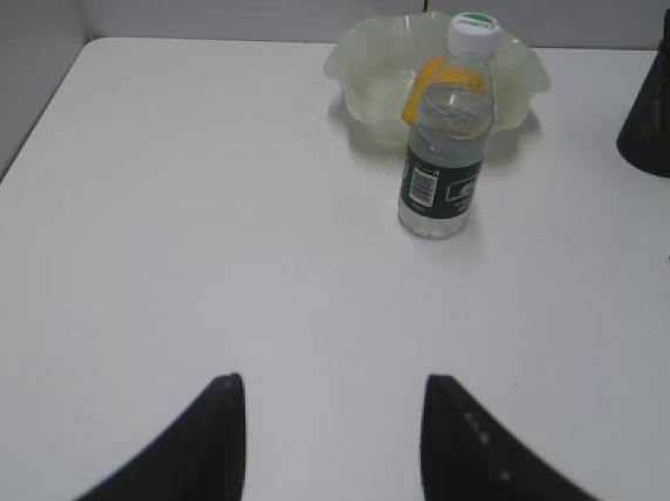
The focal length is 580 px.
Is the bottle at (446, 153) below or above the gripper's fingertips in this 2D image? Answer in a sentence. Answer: The bottle at (446, 153) appears above the gripper's fingertips in the 2D image.
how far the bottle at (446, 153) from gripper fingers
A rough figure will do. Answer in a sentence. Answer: From the end effector fingertips to the bottle at (446, 153) it is 328mm.
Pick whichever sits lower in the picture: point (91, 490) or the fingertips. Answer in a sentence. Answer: Point (91, 490) is lower in the picture.
